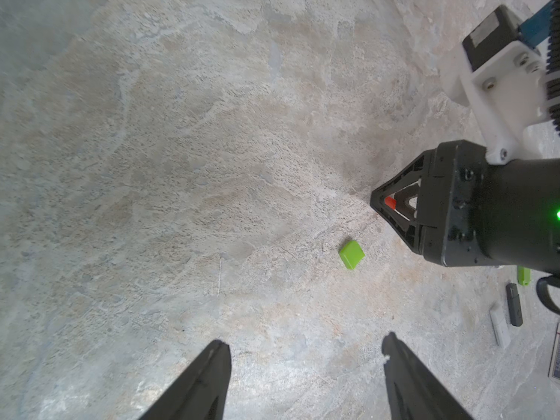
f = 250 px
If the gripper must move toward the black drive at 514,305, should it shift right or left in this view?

right

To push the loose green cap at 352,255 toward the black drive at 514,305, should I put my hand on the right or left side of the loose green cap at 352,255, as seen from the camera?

left

